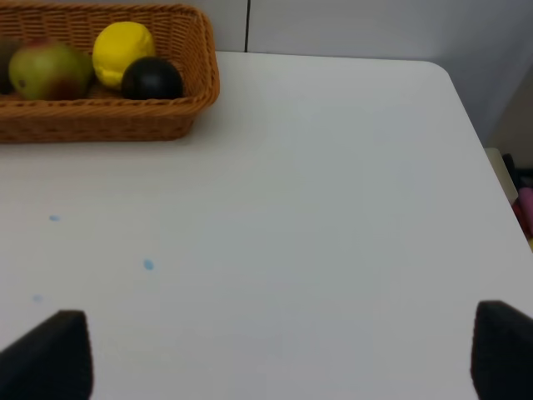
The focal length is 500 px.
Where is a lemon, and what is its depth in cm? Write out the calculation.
Location: (125, 42)
Endpoints: (95, 74), (145, 27)
Apparent size = √((145 - 95)² + (74 - 27)²) = 69 px
True size ≈ 7.5 cm
Depth = focal length · true size / apparent size = 500 · 7.5 / 69 = 54.3 cm
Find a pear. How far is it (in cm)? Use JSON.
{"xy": [48, 70], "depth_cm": 49.6}
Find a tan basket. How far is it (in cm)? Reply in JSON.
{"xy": [102, 117], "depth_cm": 47.9}
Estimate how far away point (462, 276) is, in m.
0.463
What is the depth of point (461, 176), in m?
0.555
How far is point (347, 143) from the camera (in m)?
0.577
